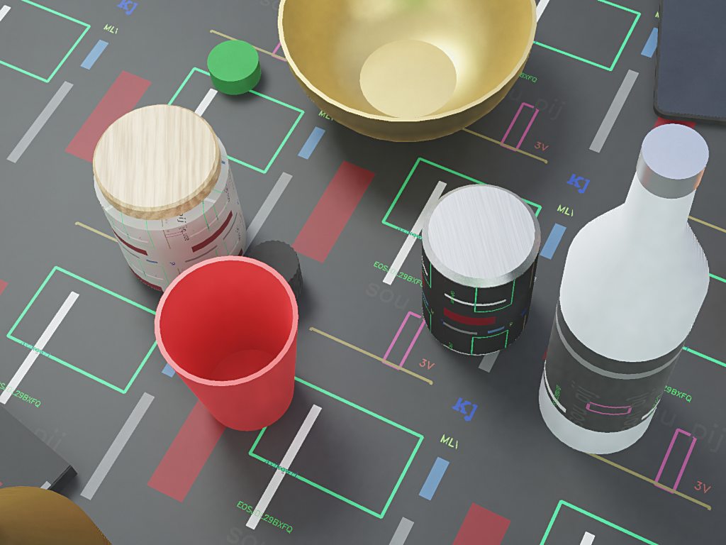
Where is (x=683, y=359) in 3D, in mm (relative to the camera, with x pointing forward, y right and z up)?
(837, 218, -59)

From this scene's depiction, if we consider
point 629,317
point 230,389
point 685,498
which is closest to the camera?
point 629,317

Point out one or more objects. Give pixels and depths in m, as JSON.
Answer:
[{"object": "cup", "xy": [232, 338], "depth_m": 0.836}, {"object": "can", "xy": [478, 268], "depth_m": 0.752}]

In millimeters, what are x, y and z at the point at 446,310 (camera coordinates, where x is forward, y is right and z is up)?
(796, 54, -24)

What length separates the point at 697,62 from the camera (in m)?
0.942

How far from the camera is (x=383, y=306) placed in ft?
2.842

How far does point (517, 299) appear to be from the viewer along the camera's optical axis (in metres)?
0.783

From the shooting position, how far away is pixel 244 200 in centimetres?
91.2

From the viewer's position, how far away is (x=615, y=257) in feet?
2.047

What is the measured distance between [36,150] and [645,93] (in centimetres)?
46.7

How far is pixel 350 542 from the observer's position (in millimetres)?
789

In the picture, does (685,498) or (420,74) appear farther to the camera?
(420,74)

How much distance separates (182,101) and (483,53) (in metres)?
0.235

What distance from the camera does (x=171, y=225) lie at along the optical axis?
2.599ft

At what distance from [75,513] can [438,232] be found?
0.997ft

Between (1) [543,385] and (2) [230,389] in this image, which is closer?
(2) [230,389]

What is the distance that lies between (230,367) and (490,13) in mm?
339

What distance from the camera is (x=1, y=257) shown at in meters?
0.900
